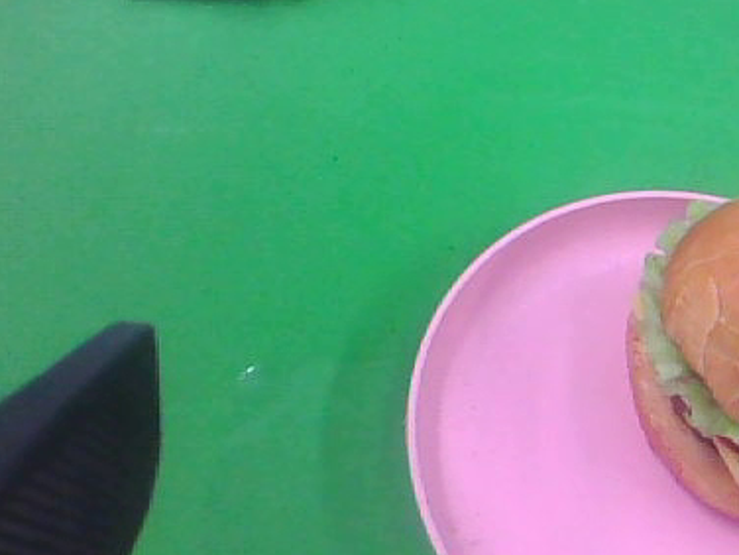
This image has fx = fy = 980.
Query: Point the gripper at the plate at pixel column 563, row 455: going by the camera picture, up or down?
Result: Down
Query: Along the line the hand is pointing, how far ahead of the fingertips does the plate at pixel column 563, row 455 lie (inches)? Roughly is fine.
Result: Around 8 inches
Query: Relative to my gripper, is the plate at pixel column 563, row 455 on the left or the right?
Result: Right
